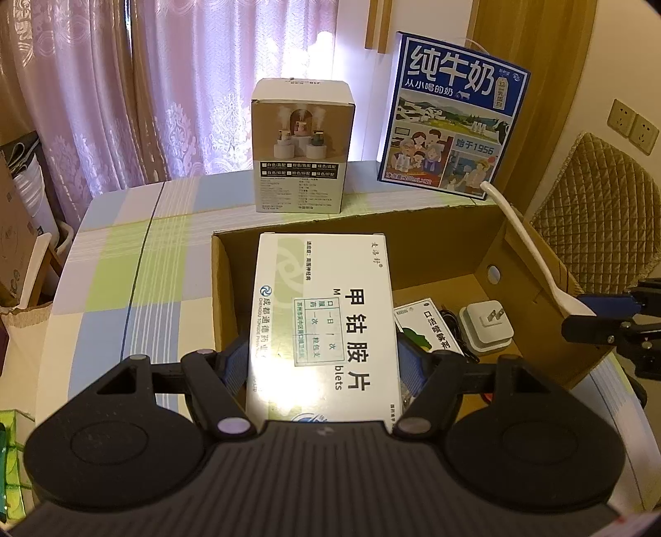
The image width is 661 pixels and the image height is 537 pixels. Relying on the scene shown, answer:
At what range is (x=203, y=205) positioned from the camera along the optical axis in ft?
1.518

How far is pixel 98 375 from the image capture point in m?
0.253

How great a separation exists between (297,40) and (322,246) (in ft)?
4.025

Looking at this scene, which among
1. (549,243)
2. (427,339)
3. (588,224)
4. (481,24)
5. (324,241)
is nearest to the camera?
(324,241)

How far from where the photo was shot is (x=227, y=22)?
34.19 inches

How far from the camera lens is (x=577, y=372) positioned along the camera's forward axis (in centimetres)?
22.5

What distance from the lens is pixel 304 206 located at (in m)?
0.462

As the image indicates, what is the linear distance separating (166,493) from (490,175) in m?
0.618

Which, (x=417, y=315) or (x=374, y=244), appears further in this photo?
(x=417, y=315)

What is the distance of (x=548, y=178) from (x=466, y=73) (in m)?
0.658

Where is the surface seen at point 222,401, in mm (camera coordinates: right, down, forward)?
(-27, 36, 69)

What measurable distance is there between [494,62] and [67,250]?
1658 millimetres

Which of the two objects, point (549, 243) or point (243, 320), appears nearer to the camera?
point (243, 320)

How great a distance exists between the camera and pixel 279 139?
37.6 centimetres

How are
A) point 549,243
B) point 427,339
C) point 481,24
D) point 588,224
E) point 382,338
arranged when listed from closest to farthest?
point 382,338, point 427,339, point 481,24, point 588,224, point 549,243

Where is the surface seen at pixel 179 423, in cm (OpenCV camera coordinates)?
(-3.3, 3.6, 5.6)

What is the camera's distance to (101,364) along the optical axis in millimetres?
263

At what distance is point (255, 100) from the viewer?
0.335 metres

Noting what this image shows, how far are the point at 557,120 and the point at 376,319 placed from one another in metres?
0.965

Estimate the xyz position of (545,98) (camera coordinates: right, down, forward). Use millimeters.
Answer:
(601, -447, 591)

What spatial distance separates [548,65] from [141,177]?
1.563 metres

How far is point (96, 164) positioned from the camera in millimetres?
1017

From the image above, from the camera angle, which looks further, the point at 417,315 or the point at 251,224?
the point at 251,224
